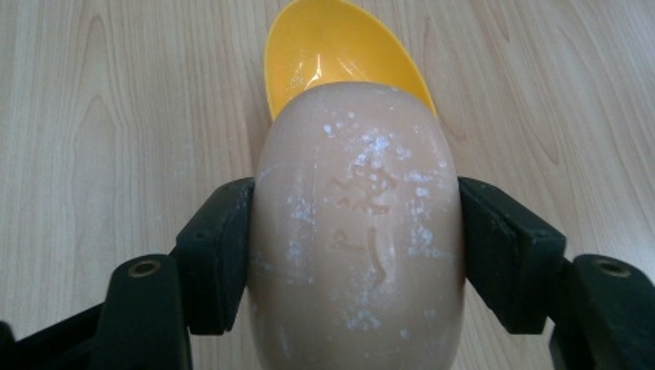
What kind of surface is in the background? A light wood-grain surface
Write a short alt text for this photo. A robot gripper's black fingers hold a pale, rounded bar with white specks above a wood-grain surface.
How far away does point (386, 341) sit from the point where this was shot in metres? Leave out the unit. 0.067
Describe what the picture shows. Two black gripper fingers are on either side of a smooth, beige oval bar with worn markings, with a shiny yellow curved object partly hidden behind it on a wood-grain surface.
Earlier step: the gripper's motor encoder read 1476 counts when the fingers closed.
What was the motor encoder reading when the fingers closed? 1476 counts
